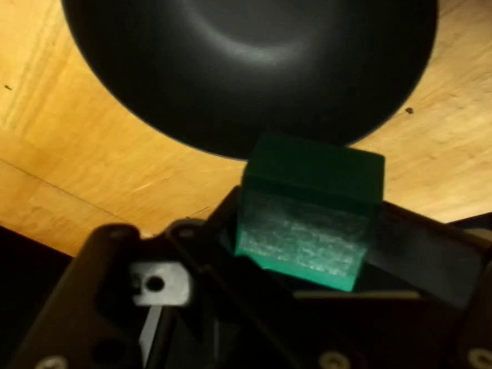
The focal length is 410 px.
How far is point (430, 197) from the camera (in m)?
0.397
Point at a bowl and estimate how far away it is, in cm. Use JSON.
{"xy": [208, 91], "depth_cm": 28.4}
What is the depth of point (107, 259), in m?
0.104
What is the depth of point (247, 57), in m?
0.287
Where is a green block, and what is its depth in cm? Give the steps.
Pixel: (311, 203)
Edge pixels: (239, 197), (373, 225)
Size in the image = sqrt((373 - 239)^2 + (225 - 197)^2) = 137 px
Real size: about 4.1 cm
Depth = focal length * real size / size in the image = 410 * 4.1 / 137 = 12.3 cm
